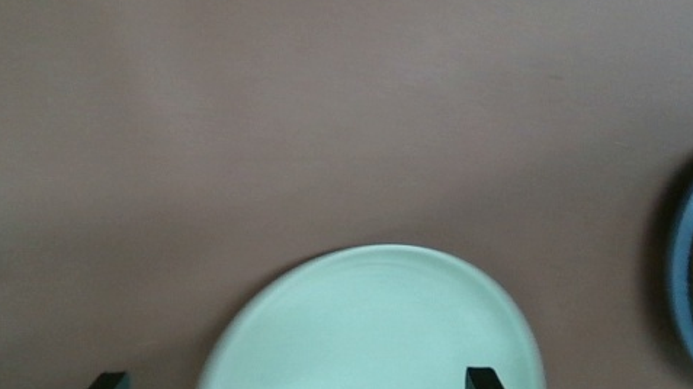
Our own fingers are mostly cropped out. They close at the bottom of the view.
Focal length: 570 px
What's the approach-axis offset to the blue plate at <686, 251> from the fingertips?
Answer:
roughly 19.9 centimetres
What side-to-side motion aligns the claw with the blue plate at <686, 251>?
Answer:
23.6 centimetres right
